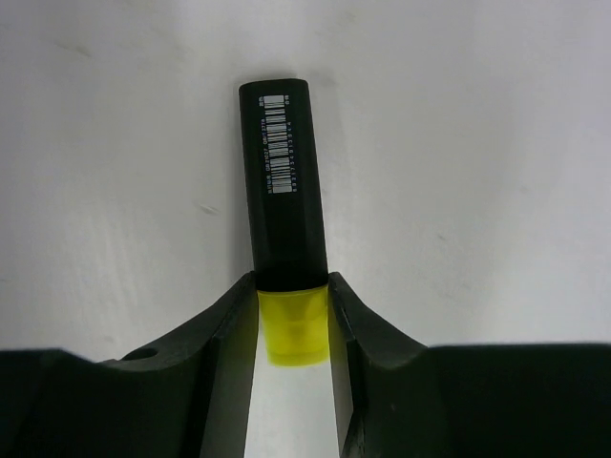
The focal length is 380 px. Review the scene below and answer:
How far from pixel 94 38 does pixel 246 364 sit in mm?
112

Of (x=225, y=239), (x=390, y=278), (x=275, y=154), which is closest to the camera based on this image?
(x=275, y=154)

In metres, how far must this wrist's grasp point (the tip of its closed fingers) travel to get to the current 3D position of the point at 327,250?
0.020

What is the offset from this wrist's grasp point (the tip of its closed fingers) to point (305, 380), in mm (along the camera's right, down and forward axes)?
(5, 49, 23)

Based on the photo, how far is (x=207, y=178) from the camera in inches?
5.47

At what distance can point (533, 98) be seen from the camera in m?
0.158

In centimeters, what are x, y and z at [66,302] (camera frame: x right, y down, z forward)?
(-9.0, 2.7, 14.0)

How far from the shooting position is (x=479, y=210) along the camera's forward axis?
168 mm

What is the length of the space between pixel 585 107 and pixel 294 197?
140 mm

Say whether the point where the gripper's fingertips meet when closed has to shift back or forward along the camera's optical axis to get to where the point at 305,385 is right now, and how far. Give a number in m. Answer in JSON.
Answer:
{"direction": "forward", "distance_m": 0.024}

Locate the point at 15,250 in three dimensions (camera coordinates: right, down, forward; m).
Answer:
(-0.103, 0.007, 0.132)

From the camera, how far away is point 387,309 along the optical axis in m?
0.171

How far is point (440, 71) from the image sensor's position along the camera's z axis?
0.482ft

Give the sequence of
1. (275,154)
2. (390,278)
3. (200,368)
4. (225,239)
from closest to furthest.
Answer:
(200,368) < (275,154) < (225,239) < (390,278)

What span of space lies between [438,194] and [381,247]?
33 millimetres

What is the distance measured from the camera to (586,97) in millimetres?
164

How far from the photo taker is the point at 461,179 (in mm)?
162

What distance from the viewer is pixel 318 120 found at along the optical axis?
0.142 m

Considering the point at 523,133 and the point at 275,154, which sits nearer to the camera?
the point at 275,154

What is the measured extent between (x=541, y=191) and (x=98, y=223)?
0.615ft

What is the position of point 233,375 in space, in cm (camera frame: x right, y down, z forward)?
(-1.7, 3.3, 8.6)

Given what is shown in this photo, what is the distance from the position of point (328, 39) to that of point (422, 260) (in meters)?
0.098

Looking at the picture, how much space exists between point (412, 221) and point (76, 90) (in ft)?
0.440

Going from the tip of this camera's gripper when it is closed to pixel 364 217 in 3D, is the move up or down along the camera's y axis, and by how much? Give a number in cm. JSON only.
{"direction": "up", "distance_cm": 2.5}

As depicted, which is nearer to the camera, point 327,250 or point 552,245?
point 327,250

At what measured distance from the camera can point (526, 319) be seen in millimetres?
191
